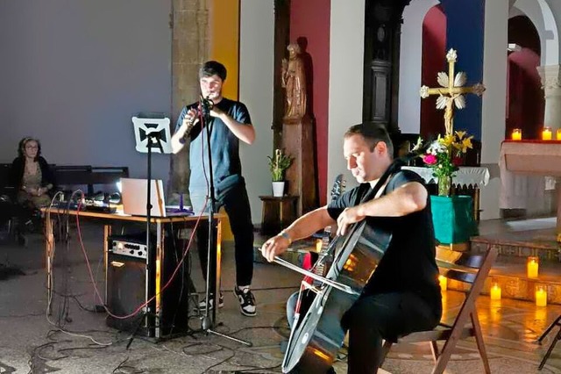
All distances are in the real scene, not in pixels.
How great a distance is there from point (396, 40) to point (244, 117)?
7131 mm

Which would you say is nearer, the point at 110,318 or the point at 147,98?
the point at 110,318

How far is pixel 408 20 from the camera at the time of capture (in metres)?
12.8

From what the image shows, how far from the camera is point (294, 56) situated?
30.4ft

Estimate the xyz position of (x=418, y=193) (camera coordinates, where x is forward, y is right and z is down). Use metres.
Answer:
(2.79, 0.50, 0.02)

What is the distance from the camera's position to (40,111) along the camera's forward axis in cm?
1077

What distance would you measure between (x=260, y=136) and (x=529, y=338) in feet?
17.9

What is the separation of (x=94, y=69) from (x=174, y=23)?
2.42 meters

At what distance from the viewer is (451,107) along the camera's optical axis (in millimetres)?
9125

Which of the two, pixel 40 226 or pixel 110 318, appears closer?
pixel 110 318

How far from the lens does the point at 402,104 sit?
12578 millimetres

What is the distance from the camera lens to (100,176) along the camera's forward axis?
1052 cm

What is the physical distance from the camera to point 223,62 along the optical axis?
358 inches

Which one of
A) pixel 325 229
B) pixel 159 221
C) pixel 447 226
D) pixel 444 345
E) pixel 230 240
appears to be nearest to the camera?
pixel 444 345

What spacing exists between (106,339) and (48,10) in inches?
295

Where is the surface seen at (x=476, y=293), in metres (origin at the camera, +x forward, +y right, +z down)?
(3.22, 0.82, 0.44)

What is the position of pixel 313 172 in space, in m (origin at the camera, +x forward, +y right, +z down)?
(9.53, 0.41, -0.18)

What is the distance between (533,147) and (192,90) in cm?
434

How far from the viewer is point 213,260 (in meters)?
4.87

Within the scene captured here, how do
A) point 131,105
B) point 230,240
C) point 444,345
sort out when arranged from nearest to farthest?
point 444,345, point 230,240, point 131,105

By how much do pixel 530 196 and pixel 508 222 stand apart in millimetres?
2343

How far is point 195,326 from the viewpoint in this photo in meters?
4.89

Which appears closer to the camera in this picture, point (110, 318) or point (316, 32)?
point (110, 318)
